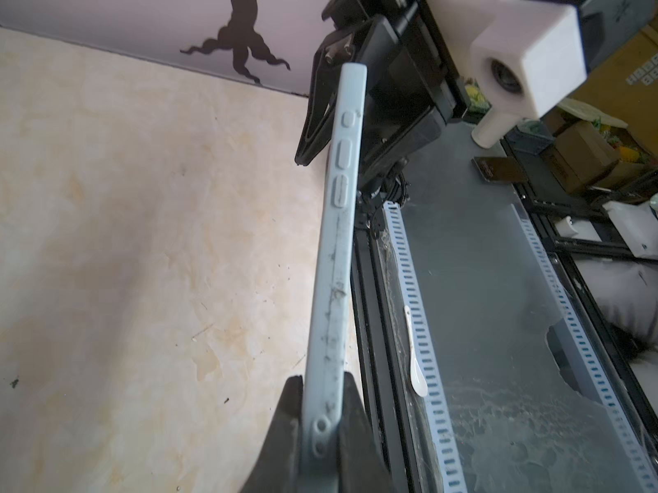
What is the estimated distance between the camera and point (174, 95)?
0.53m

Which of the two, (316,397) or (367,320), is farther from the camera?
(367,320)

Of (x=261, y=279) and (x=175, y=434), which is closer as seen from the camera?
(x=175, y=434)

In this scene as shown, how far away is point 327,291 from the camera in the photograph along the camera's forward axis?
8.2cm

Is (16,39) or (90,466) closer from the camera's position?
(90,466)

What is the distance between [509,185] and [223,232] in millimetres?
723

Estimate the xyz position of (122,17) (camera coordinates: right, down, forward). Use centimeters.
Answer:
(-43.7, -45.3, 54.1)

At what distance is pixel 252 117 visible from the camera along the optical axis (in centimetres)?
56.9

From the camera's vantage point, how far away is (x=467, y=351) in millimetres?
489

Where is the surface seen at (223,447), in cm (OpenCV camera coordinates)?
(-12.5, 22.0, 32.4)

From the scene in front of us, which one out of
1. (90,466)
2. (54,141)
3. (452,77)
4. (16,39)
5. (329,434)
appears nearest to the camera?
(329,434)

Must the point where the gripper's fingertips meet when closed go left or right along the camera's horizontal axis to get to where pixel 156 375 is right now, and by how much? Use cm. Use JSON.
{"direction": "left", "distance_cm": 20.6}

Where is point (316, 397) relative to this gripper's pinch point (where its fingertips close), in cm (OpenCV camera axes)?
(0.2, -1.0, -2.3)

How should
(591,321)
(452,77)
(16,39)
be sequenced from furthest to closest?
1. (591,321)
2. (16,39)
3. (452,77)

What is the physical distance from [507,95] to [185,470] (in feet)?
1.37

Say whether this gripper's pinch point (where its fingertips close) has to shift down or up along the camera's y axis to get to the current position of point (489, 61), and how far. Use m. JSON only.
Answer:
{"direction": "up", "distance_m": 0.120}

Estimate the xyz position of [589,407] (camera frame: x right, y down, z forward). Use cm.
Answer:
(45.0, 26.2, 52.0)

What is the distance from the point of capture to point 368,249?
51.6 centimetres

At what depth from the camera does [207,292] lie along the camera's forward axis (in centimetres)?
39.1

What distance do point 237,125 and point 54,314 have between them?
414 mm

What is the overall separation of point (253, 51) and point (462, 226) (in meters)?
0.61

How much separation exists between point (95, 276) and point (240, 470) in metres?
0.29

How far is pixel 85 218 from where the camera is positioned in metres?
0.38

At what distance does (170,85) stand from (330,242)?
636mm

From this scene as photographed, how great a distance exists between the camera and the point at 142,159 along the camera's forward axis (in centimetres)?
44.6

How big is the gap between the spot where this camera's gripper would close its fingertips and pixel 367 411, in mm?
355

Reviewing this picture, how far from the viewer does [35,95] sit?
17.00 inches
